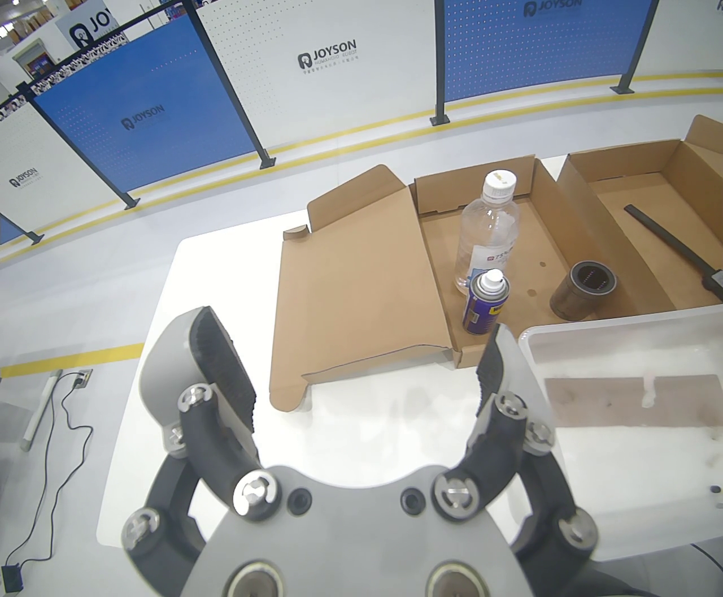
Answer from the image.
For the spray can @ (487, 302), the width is 3.9 cm.
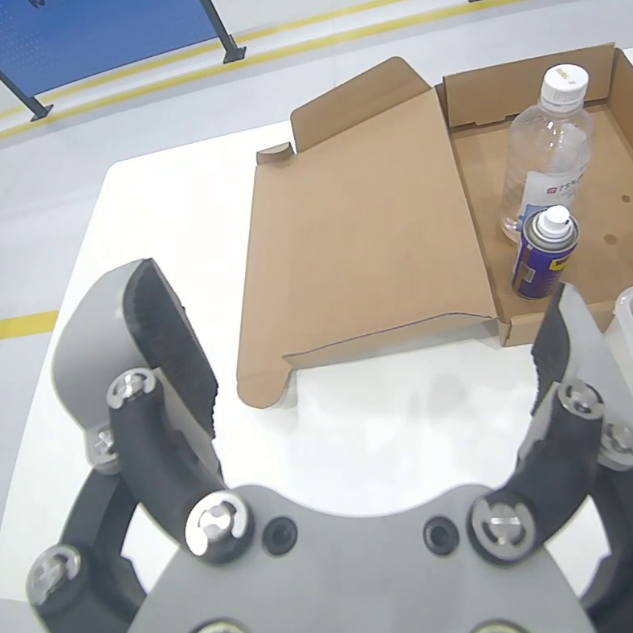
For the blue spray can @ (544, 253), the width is 4.0 cm.
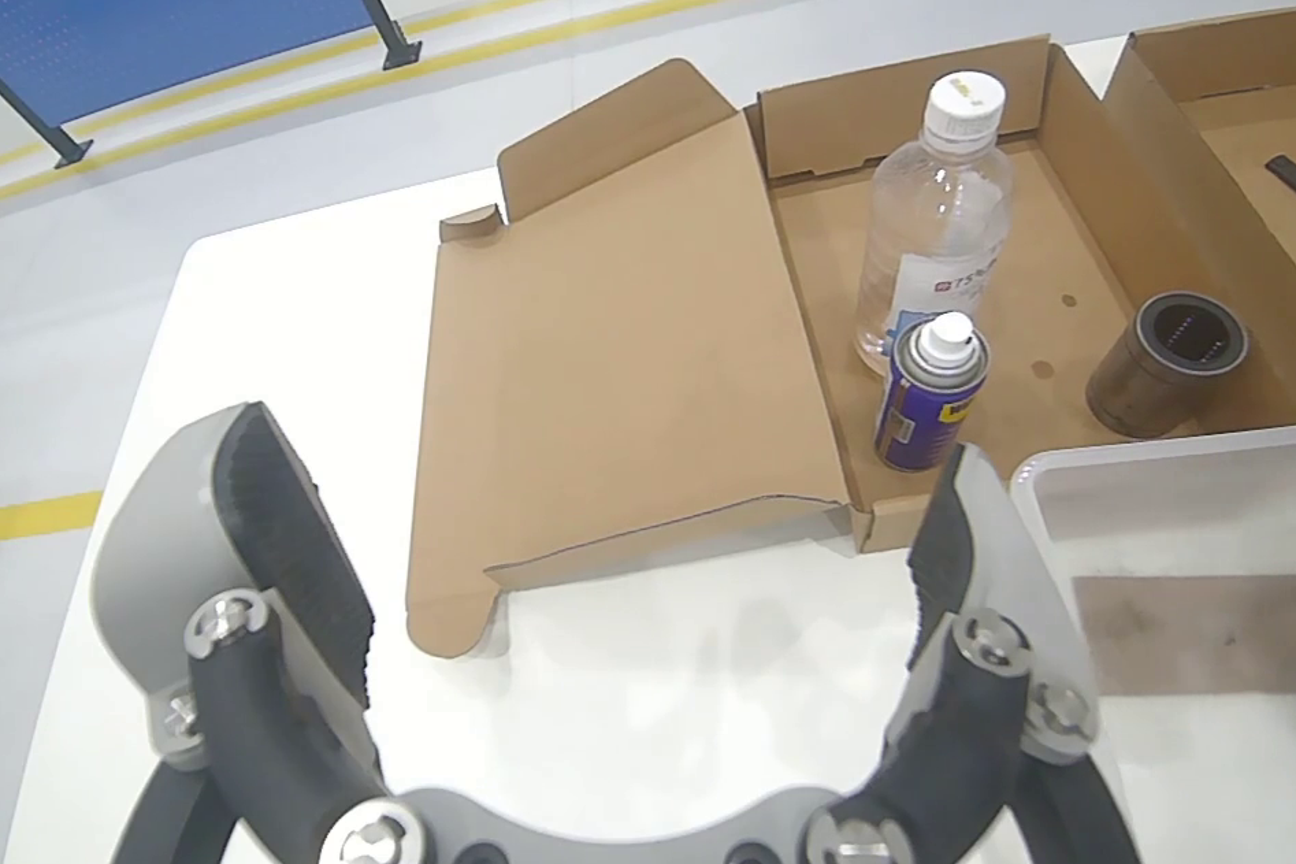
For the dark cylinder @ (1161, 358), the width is 5.4 cm.
